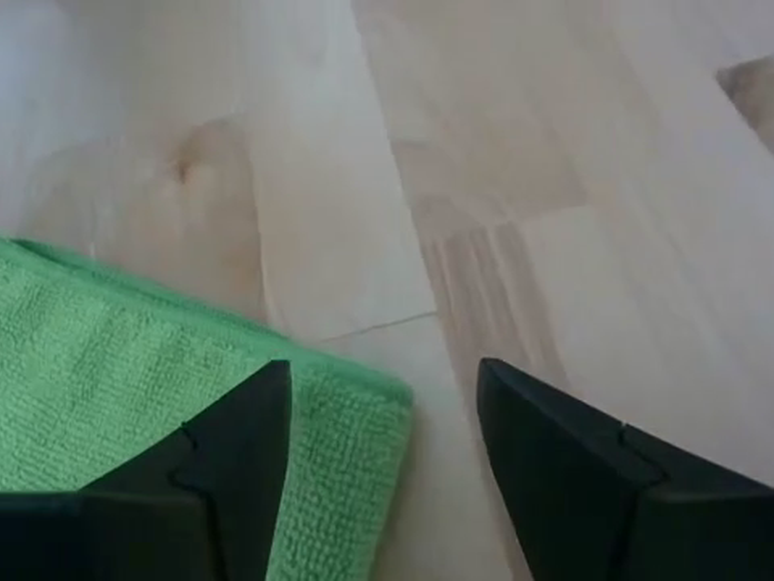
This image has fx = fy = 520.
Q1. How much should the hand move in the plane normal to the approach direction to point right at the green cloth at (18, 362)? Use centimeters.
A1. 11.3 to the left, then 2.1 down

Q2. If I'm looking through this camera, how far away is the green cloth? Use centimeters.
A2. 16.5

